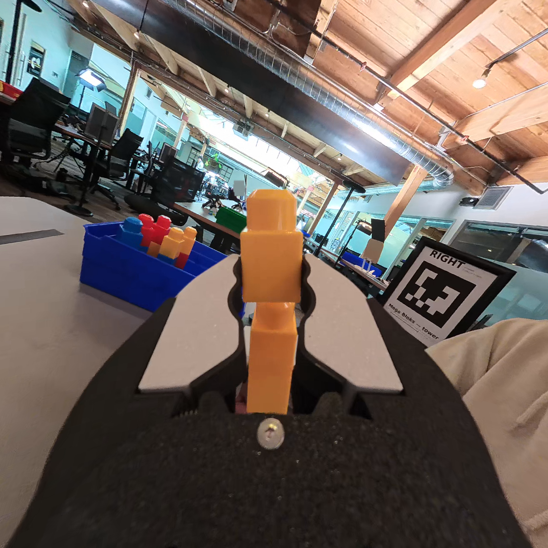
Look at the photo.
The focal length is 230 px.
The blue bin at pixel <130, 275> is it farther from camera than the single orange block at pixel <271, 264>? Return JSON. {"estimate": true}
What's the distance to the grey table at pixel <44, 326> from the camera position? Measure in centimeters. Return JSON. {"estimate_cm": 29.0}
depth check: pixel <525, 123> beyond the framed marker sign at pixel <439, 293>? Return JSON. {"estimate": true}
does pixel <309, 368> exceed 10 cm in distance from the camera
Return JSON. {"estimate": false}
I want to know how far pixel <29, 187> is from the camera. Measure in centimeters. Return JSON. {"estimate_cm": 242.1}
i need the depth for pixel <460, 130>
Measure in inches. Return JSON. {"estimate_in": 131.0}
